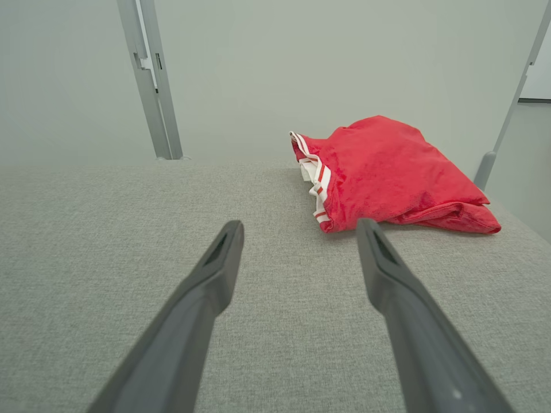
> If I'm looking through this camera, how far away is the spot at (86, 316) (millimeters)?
Roughly 217 mm
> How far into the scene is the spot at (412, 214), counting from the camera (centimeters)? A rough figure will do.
Roughly 29 cm
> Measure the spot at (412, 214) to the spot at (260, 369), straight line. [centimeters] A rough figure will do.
Roughly 21 cm
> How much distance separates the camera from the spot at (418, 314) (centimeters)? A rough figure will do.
Roughly 7 cm
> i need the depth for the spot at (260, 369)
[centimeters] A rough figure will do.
Roughly 19 cm
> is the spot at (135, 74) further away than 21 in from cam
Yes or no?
Yes
